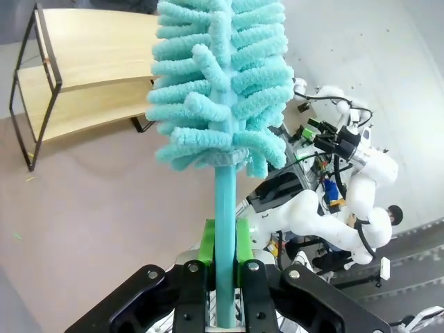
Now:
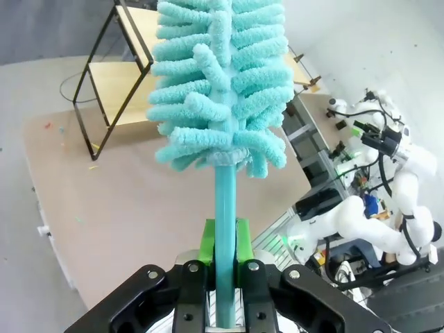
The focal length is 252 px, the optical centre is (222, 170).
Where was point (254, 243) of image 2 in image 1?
hidden
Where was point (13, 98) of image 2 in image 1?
out of view
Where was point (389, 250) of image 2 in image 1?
[344, 247]
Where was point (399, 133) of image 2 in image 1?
[358, 136]
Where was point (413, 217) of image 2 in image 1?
[368, 223]
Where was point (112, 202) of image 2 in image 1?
[50, 215]
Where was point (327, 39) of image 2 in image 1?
[294, 19]
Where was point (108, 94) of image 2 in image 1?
[36, 105]
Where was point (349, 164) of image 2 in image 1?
[309, 149]
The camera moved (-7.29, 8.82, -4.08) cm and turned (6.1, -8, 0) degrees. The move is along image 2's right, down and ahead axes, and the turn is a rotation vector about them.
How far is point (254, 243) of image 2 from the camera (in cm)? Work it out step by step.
In image 1: hidden, so can't triangulate
Estimated depth: about 107.2 cm
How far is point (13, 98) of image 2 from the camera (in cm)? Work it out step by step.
In image 1: out of view, so can't triangulate
Estimated depth: about 125.9 cm
